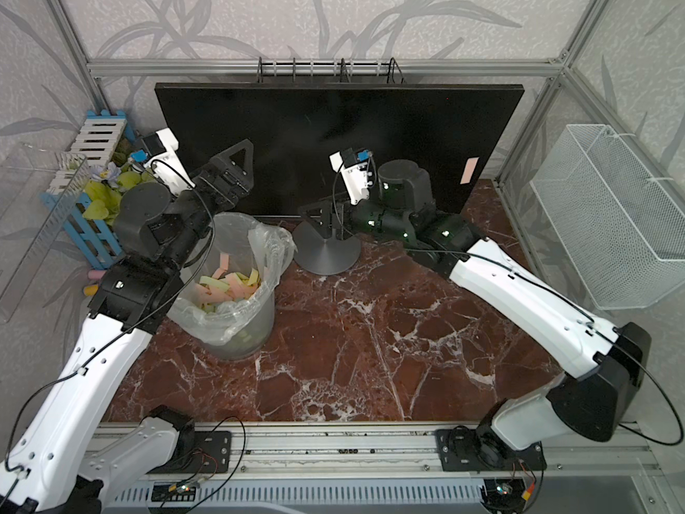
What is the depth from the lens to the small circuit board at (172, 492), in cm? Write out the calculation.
Edges: (150, 492), (195, 492)
Actual size ~ 8.3 cm
Apparent size = 195 - 150 = 45 px
Focal length ~ 380 px
Depth = focal length * actual size / apparent size = 380 * 8.3 / 45 = 70.1 cm
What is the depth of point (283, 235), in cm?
85.1
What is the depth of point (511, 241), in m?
1.088
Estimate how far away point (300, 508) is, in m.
0.697
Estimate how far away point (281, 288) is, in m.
0.997
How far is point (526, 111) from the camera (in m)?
1.090
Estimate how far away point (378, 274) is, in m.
1.017
